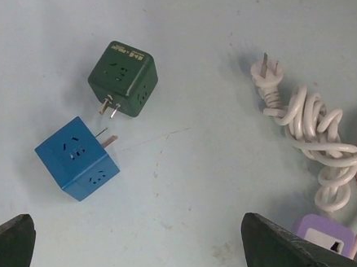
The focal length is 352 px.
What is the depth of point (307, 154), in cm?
36.3
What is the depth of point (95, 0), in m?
0.48
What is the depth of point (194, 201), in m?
0.38
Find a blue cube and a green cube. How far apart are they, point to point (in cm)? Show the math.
Blue cube: at (76, 158), depth ~ 35.2 cm
Green cube: at (123, 77), depth ~ 37.3 cm
Difference across the image ~ 9.9 cm
Depth difference = 37.3 - 35.2 = 2.1 cm
Total distance = sqrt(difference across the image**2 + depth difference**2) = sqrt(9.9**2 + 2.1**2) = 10.1 cm
